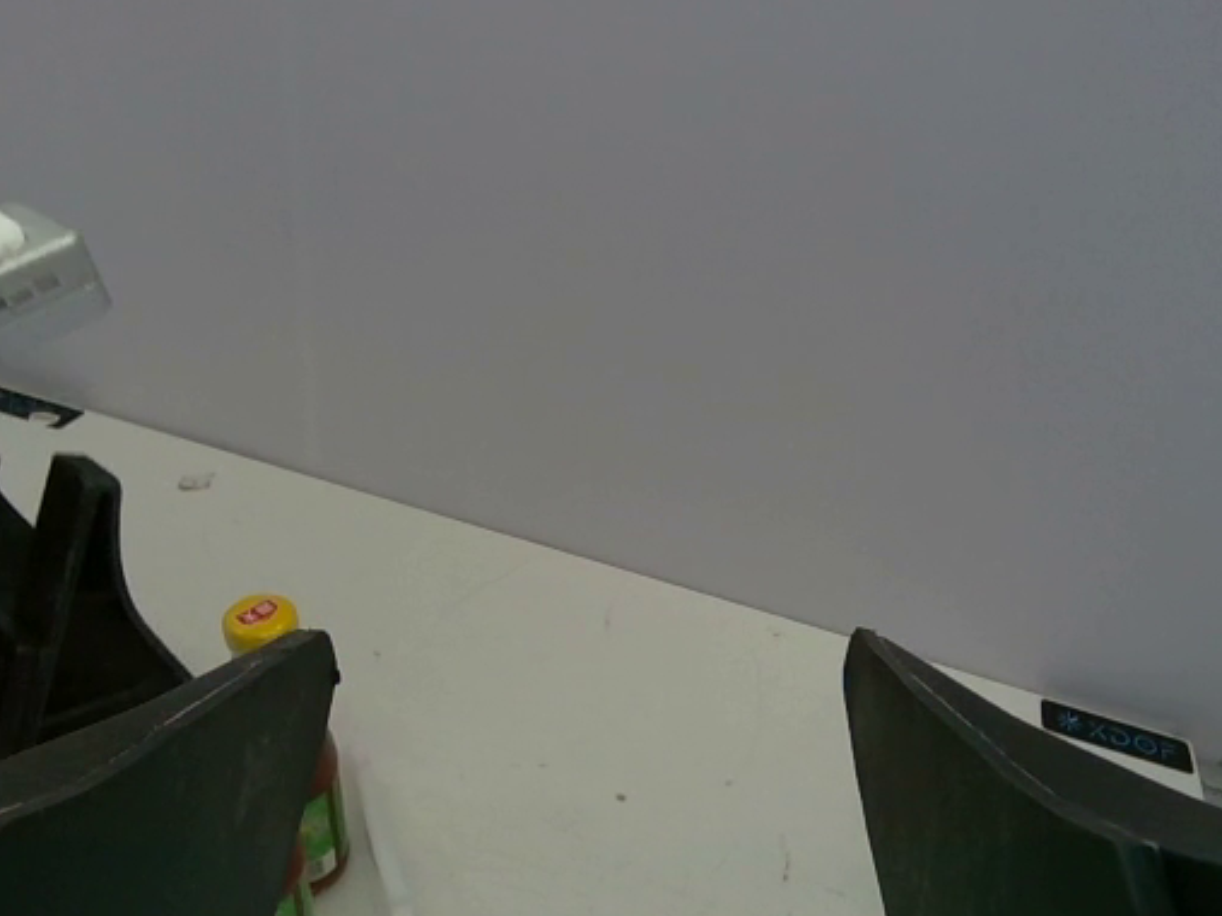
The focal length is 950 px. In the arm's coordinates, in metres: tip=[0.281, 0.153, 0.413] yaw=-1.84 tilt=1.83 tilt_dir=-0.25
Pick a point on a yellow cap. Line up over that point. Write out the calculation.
Yellow cap: pixel (256, 620)
Going straight down, the gripper lands: below the image
Error right in the image ≈ -0.143 m
Error up in the image ≈ 0.215 m
Image right, in the arm's axes = (cos(yaw), sin(yaw)) = (cos(-1.84), sin(-1.84)) = (-0.266, -0.964)
Image up, in the arm's axes = (-sin(yaw), cos(yaw)) = (0.964, -0.266)
Move = error right × image right + error up × image up = -0.143 × (-0.266, -0.964) + 0.215 × (0.964, -0.266) = (0.245, 0.081) m
New position = tip + move = (0.281, 0.153) + (0.245, 0.081) = (0.526, 0.234) m
Length of the move = √(0.245² + 0.081²) = 0.258 m
Lined up already (within 0.02 m)? 0.258 ≥ 0.02, so no
